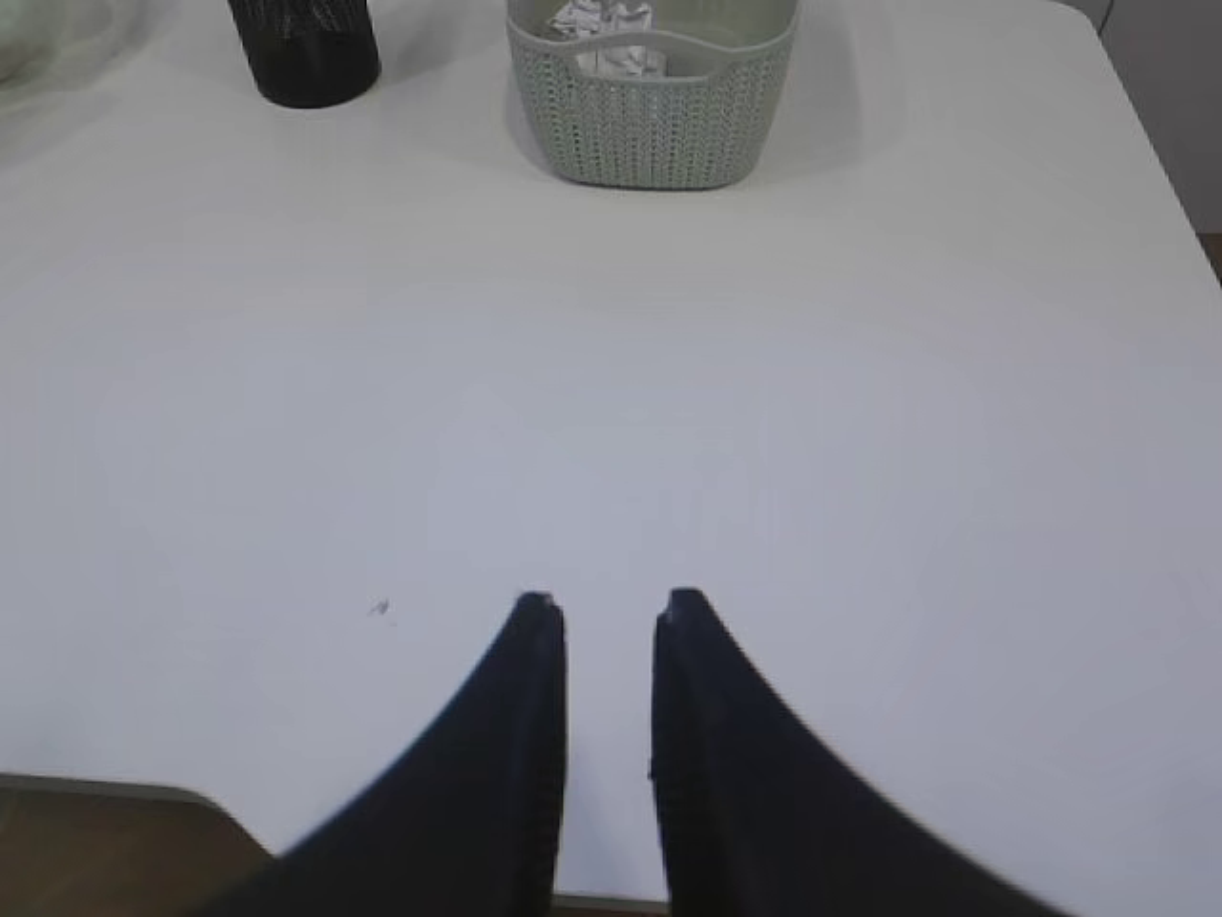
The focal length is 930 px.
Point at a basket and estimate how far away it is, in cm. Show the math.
Pixel: (657, 107)
Opposite edges: (520, 95), (779, 95)
Apparent size = 779 - 520 = 259 px
True size ~ 13.6 cm
Distance from the camera = focal length * true size / apparent size = 930 * 13.6 / 259 = 48.8 cm
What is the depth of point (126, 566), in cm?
38.2
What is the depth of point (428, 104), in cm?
58.7
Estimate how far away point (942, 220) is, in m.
0.51
